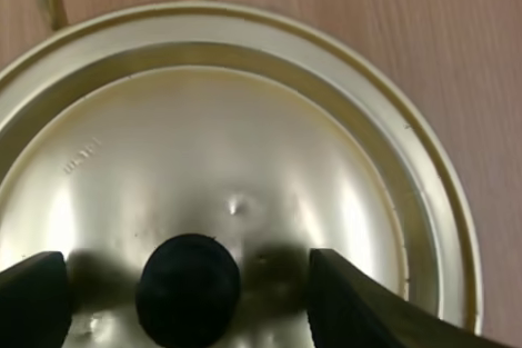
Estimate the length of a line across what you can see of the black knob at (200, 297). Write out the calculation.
Actual size ≈ 2.7 cm
Edges: (141, 276), (234, 309)
Size in the image = √((234 − 141)² + (309 − 276)²) = 99 px
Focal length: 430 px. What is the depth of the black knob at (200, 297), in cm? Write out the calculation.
Distance = focal length × actual size / size in the image = 430 × 2.7 / 99 = 11.7 cm
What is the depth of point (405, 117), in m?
0.13
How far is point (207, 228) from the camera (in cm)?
13.1
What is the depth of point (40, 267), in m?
0.11
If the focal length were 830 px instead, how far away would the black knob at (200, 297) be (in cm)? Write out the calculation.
Distance = focal length × actual size / size in the image = 830 × 2.7 / 99 = 22.6 cm
